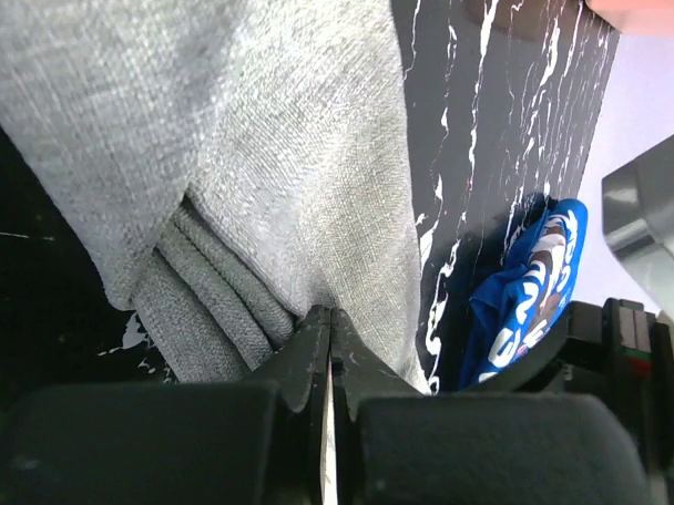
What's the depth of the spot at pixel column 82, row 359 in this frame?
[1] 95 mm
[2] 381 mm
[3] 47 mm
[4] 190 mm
1

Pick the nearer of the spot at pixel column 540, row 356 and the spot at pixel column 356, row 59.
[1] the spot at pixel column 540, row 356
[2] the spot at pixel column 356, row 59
2

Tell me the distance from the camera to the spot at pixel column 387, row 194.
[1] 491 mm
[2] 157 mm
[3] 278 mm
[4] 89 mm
2

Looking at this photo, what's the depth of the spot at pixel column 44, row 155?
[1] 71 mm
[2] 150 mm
1

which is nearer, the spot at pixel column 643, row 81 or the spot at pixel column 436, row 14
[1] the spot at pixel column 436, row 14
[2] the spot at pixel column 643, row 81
1

